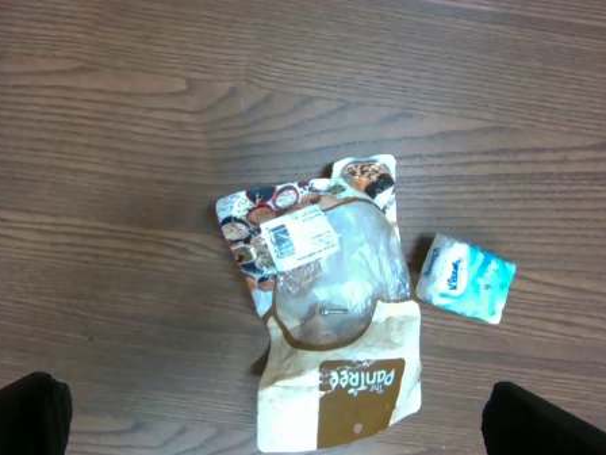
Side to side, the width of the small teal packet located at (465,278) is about 0.07 m.
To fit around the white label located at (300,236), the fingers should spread 0.05 m.
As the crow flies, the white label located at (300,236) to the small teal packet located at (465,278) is 0.13 m.
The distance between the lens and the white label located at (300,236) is 0.32 m.
